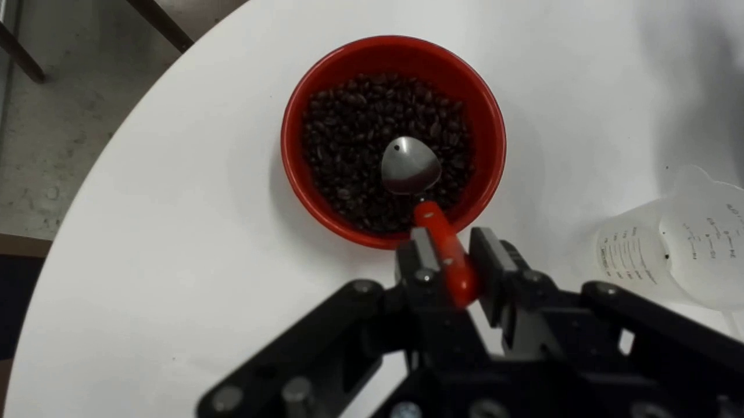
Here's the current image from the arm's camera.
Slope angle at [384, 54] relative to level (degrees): 68
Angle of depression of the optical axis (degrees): 78
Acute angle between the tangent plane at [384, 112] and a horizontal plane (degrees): 11
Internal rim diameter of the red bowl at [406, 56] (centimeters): 15.0
